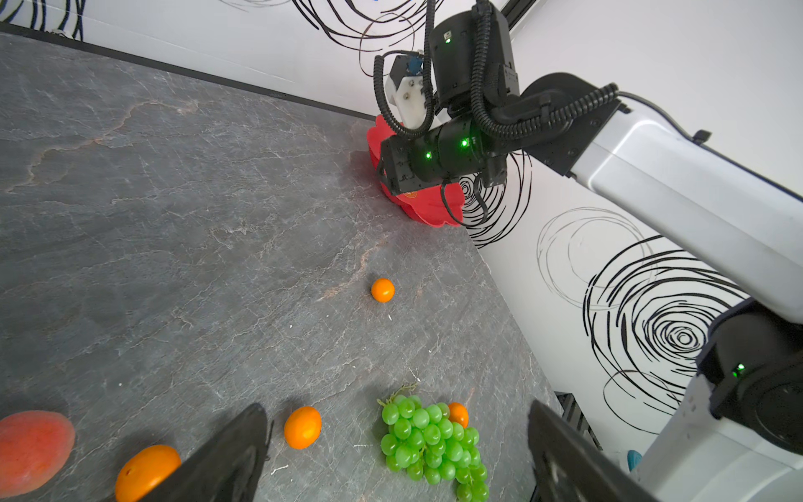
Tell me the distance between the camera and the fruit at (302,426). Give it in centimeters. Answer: 25.5cm
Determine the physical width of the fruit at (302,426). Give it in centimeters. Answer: 3.2cm
